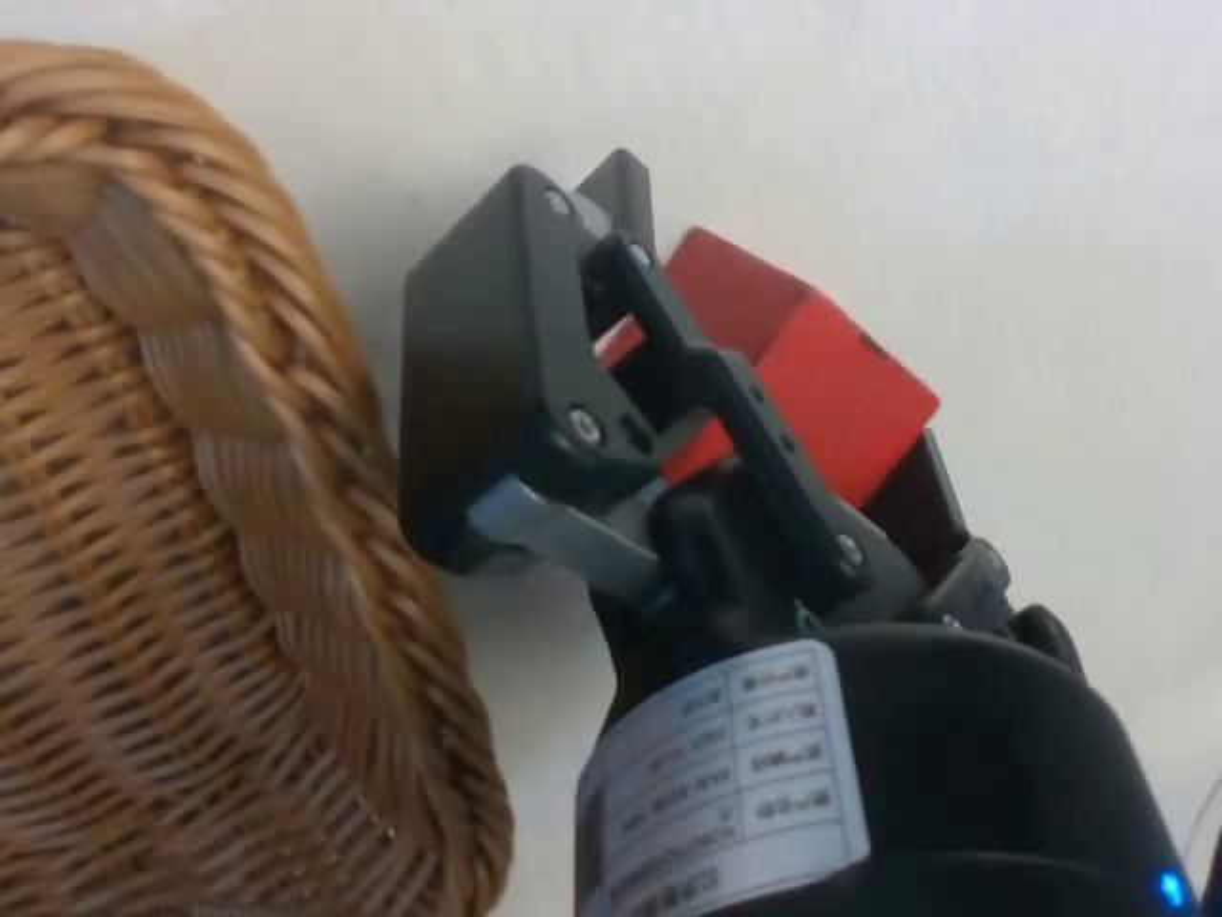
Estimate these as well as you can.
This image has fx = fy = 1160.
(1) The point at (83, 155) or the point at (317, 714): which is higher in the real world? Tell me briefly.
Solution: Of the point at (83, 155) and the point at (317, 714), the point at (83, 155) is higher.
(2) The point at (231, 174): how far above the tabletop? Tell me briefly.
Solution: The point at (231, 174) is 6.6 centimeters above the tabletop.
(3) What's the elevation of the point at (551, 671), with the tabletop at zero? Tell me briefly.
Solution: Relative to the tabletop, the height of the point at (551, 671) is 0.0 centimeters.
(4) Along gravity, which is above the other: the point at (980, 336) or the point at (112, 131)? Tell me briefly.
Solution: Of the point at (980, 336) and the point at (112, 131), the point at (112, 131) is higher.
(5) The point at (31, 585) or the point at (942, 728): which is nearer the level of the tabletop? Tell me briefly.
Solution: Of the point at (31, 585) and the point at (942, 728), the point at (31, 585) is lower.
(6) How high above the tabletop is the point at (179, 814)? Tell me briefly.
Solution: Relative to the tabletop, the height of the point at (179, 814) is 1.7 centimeters.
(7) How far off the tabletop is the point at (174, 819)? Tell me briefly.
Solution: Relative to the tabletop, the height of the point at (174, 819) is 1.7 centimeters.
